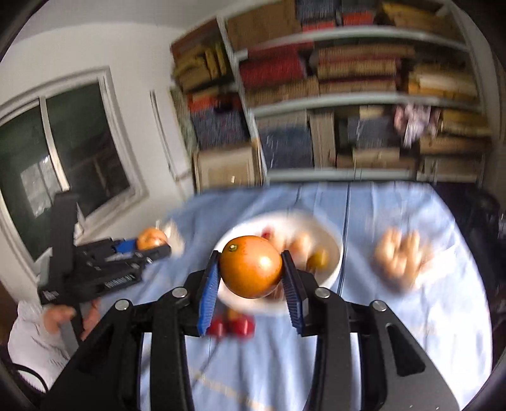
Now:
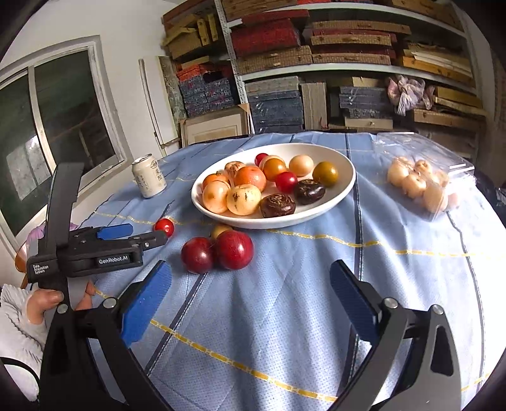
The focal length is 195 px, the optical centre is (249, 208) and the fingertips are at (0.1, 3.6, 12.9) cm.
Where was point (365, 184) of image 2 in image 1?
[353, 262]
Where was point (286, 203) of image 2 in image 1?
[281, 291]
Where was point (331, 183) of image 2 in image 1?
[321, 267]
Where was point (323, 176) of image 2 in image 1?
[315, 260]
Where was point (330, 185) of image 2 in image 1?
[319, 268]
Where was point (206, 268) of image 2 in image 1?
[222, 335]
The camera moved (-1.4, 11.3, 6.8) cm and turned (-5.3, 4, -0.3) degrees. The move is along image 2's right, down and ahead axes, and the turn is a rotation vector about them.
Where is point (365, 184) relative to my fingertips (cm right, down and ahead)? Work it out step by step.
In image 1: (353, 262)
Lens distortion: too large to triangulate
Depth ≈ 27.3 cm
Right of the camera ≈ 18.6 cm
Down from the camera ≈ -3.9 cm
Offset = (right, down, depth) - fingertips = (18.6, -3.9, 27.3) - (0.1, 3.6, 12.9) = (18.5, -7.5, 14.4) cm
If I closed now, would that point be between the fingertips? no
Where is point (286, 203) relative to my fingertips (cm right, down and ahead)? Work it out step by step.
In image 1: (281, 291)
Lens distortion: too large to triangulate
Depth ≈ 23.0 cm
Right of the camera = (x - centre x) · depth / focal length = (286 - 249) · 23.0 / 195 = 4.4 cm
Down from the camera = (y - centre y) · depth / focal length = (203 - 208) · 23.0 / 195 = -0.6 cm
Offset = (right, down, depth) - fingertips = (4.4, -0.6, 23.0) - (0.1, 3.6, 12.9) = (4.3, -4.2, 10.1) cm
If I closed now, would that point be between the fingertips? no
